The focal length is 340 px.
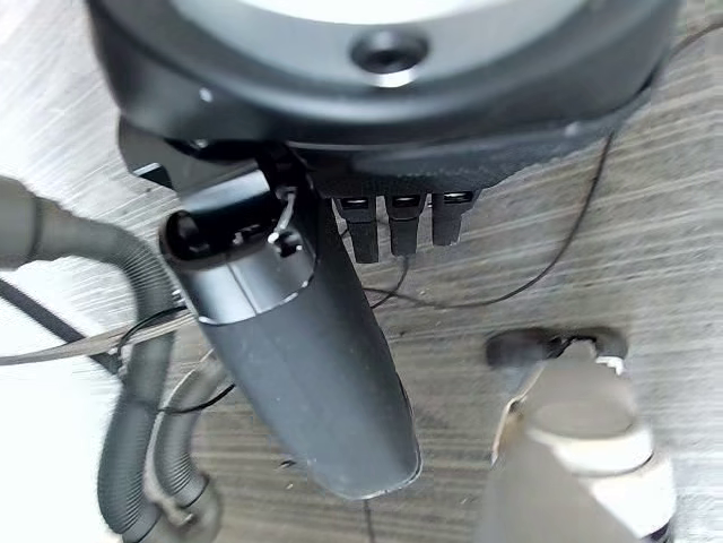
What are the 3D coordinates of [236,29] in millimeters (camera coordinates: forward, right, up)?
(46, -17, 34)

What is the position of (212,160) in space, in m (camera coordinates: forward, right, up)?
(0.062, -0.027, 0.022)

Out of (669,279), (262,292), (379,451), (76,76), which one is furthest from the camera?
(76,76)

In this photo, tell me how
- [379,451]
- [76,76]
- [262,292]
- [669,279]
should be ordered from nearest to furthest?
1. [262,292]
2. [379,451]
3. [669,279]
4. [76,76]

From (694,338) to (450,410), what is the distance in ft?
1.251

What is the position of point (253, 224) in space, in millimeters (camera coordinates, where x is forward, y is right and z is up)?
(64, -20, 11)

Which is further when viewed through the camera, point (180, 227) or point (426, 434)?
point (426, 434)

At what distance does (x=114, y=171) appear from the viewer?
1.002 metres

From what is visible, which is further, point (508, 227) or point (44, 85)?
point (44, 85)

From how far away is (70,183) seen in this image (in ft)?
3.600

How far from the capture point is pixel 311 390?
77 mm

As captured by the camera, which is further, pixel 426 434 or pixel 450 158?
pixel 426 434

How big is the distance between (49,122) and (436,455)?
4.979 feet

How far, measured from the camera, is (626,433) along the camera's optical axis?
0.245 metres

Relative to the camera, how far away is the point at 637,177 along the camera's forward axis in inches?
19.57

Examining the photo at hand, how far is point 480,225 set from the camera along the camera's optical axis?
59.5 centimetres

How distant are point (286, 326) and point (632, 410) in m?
0.323

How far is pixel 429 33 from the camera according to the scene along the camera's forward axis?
4.7cm

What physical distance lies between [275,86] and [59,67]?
4.951ft

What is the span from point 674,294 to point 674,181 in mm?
161

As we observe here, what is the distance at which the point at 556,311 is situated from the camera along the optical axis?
0.551m

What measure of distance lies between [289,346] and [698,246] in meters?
0.639

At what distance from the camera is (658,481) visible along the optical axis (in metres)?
0.238
